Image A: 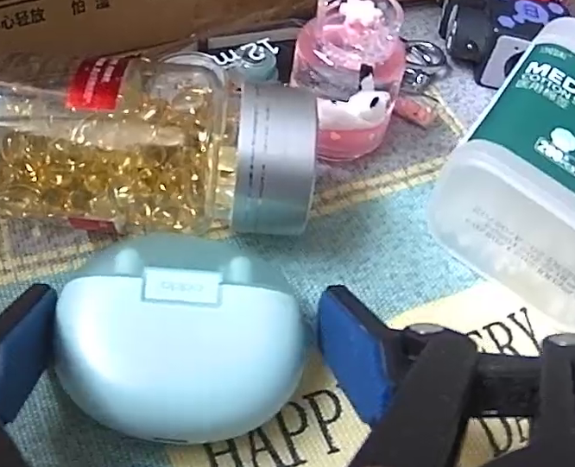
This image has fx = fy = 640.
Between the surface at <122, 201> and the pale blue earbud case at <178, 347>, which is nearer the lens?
The pale blue earbud case at <178, 347>, I think.

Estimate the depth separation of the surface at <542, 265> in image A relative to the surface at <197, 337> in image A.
3.3cm more distance.

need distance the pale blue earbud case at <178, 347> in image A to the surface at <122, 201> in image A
I'd say 4.6cm.

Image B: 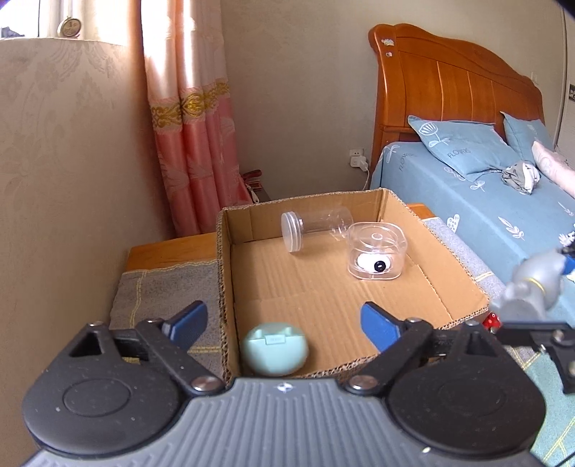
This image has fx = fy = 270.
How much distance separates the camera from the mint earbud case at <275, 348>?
It's 22.2cm away.

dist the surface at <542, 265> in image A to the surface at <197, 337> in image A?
Somewhere around 9.4cm.

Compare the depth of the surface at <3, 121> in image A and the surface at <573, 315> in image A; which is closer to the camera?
The surface at <3, 121> in image A, I think.

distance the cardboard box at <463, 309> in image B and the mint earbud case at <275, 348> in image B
It comes to 20.7cm.

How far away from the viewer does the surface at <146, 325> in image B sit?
It's roughly 9.0cm from the lens.

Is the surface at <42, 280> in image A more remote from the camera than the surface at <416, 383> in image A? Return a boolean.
True

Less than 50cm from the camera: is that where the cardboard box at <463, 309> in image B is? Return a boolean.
True

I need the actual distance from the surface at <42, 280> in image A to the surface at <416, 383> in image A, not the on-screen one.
Around 11.2cm, point to point.

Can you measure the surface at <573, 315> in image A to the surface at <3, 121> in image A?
Roughly 16.2cm.

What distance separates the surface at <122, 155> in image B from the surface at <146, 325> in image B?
roughly 44.4cm

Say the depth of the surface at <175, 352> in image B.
7.4cm, roughly.

